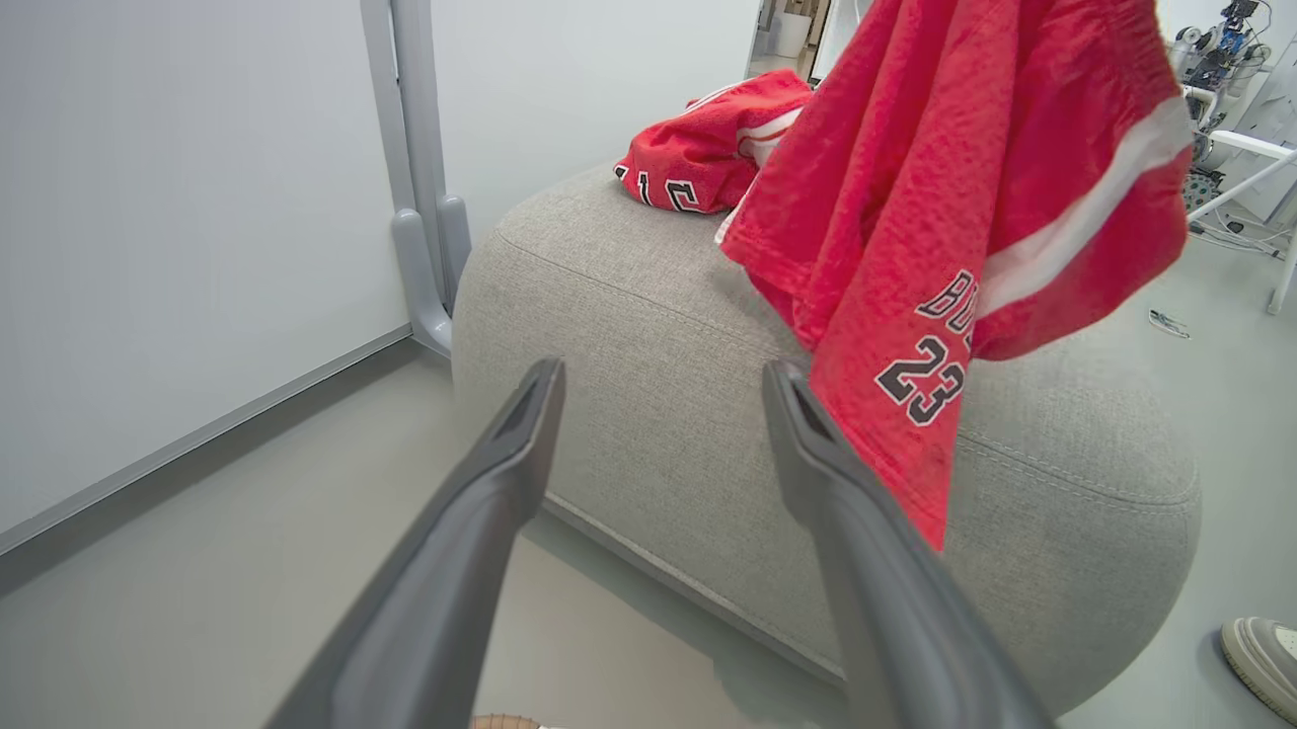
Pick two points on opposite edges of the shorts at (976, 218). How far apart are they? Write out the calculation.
True size ≈ 16.9 cm
Opposite edges: (817, 90), (1100, 319)
Size in the image = √((1100 - 817)² + (319 - 90)²) = 364 px
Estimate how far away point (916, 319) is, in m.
0.215
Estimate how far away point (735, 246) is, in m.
0.287
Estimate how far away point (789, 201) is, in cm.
26.7
